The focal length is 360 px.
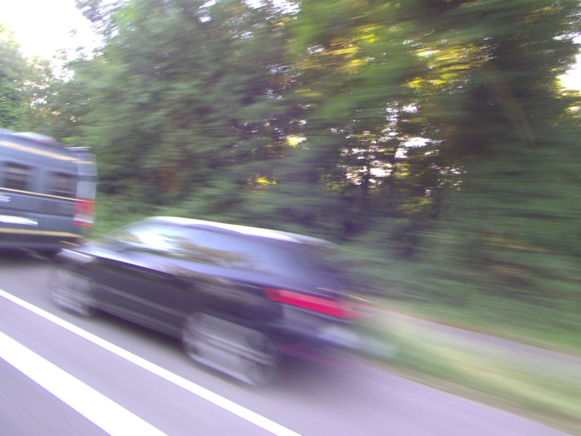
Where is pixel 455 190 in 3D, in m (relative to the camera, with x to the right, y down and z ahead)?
(4.85, -0.79, 10.44)

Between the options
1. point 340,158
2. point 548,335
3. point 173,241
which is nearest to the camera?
point 173,241

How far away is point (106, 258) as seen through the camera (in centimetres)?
450

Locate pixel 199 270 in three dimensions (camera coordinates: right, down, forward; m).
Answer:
(-0.94, 0.52, 3.69)

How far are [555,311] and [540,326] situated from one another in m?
0.74

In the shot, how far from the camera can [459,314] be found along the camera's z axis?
316 inches

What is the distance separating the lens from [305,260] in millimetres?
3506

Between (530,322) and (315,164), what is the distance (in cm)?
852

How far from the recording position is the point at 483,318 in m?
7.67

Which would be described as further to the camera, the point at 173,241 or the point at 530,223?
the point at 530,223

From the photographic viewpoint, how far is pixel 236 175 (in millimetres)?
14662

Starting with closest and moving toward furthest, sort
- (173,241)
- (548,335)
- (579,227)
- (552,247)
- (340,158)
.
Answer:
(173,241)
(548,335)
(579,227)
(552,247)
(340,158)

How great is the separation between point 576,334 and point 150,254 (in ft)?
25.5

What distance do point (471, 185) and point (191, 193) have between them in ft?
38.0

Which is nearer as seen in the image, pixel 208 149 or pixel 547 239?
pixel 547 239

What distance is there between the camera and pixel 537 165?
8.41 metres

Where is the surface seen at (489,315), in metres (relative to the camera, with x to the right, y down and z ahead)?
(4.38, 2.07, 7.71)

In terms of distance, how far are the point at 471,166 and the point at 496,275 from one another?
2.79m

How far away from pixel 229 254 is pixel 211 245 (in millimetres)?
272

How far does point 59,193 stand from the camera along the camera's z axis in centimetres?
760

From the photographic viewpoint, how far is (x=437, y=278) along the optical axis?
30.7 ft

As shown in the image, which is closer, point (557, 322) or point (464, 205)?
point (557, 322)

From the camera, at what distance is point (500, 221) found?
8.69 meters
